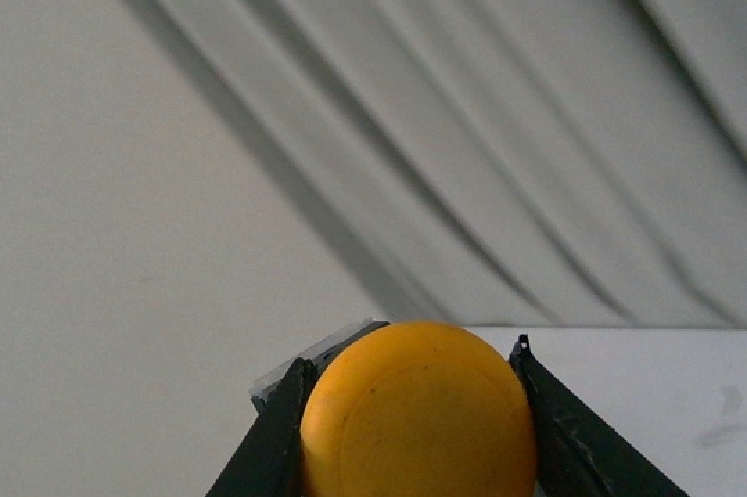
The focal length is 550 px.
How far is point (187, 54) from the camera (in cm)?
88.1
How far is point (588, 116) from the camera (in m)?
0.458
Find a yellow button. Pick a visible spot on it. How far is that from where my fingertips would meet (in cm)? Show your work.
Where the fingertips would meet: at (387, 366), depth ≈ 10.0 cm
Yellow button: at (419, 456), depth ≈ 7.8 cm
Forward = object depth - fingertip depth = 7.8 - 10.0 = -2.2 cm
Right of the fingertips ≈ 0.3 cm
Down from the fingertips ≈ 0.8 cm
Straight-line distance = √(forward² + right² + down²) = √((-2.2)² + 0.3² + 0.8²) = 2.4 cm
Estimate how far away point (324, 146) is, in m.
0.806
